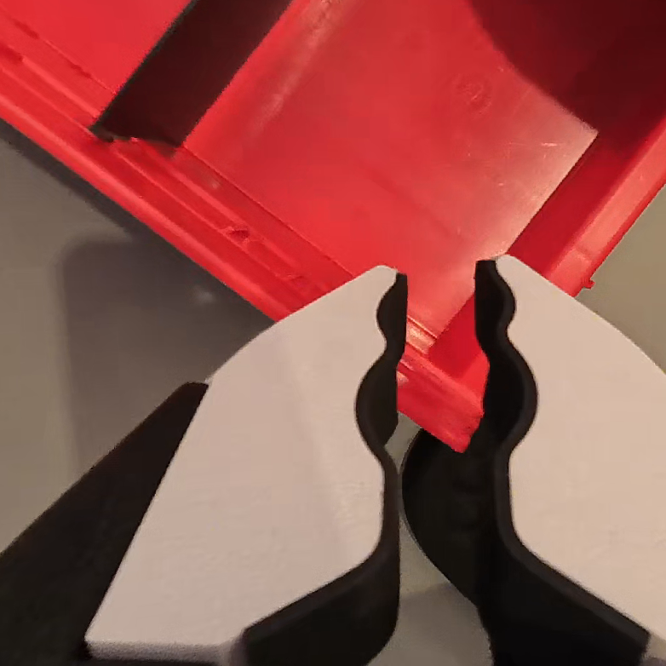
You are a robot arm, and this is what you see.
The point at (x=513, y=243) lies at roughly 28.2 centimetres from the camera.
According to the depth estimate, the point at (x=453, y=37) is 27.2 centimetres from the camera.
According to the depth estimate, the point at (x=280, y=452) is 8.6 centimetres from the camera.
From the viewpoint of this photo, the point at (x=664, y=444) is 8.0 centimetres away.
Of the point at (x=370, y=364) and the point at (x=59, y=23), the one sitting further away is the point at (x=59, y=23).
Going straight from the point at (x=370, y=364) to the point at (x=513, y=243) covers 20.2 centimetres.
